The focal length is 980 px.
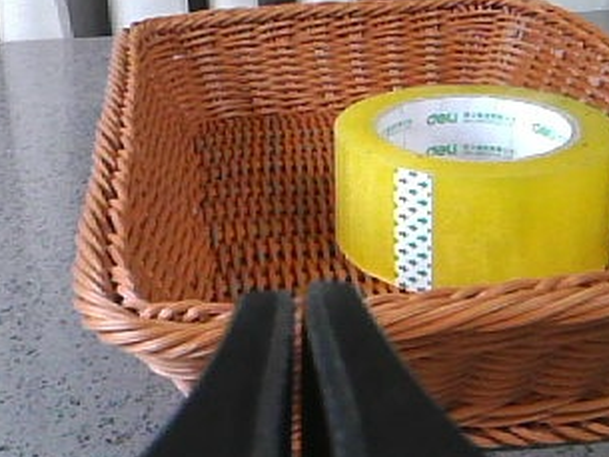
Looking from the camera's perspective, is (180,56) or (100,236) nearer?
(100,236)

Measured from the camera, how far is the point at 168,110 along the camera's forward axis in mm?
500

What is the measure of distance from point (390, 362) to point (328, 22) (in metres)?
0.466

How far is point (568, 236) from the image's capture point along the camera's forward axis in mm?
348

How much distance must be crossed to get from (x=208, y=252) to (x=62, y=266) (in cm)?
6.6

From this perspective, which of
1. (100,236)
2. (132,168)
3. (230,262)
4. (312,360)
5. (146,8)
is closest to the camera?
(312,360)

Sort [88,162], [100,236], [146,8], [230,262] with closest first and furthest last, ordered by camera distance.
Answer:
[100,236], [230,262], [88,162], [146,8]

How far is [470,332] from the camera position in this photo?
25.0 cm

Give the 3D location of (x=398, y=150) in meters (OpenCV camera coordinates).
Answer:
(0.034, -0.028, 0.357)

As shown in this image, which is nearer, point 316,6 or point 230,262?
point 230,262

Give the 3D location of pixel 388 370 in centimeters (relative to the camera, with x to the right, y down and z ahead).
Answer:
(0.8, 1.3, 9.3)

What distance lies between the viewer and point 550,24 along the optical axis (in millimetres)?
516

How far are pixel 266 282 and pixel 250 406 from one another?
11.46 inches

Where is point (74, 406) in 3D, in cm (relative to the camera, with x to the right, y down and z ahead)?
(-7.5, 5.7, 33.0)

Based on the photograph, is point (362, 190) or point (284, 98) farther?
point (284, 98)

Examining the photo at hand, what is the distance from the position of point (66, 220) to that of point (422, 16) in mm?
230

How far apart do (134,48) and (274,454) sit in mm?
435

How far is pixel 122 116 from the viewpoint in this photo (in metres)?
0.391

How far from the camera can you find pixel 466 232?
343 millimetres

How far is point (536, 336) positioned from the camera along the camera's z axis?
261 mm

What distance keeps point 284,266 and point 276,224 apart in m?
0.039

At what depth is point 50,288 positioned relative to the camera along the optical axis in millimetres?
400

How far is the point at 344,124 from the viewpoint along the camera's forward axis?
0.386 metres
